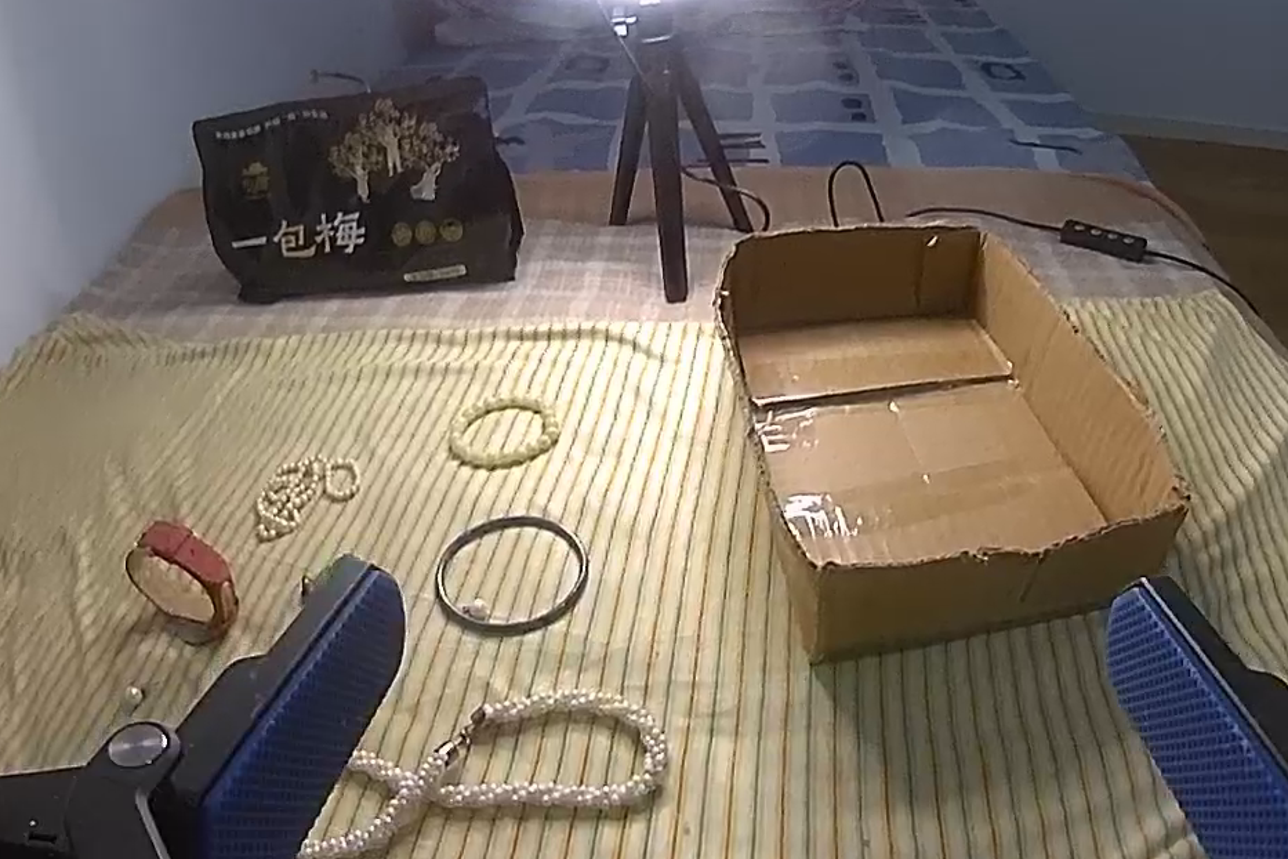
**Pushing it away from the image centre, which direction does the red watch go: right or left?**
left

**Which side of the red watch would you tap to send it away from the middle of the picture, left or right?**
right

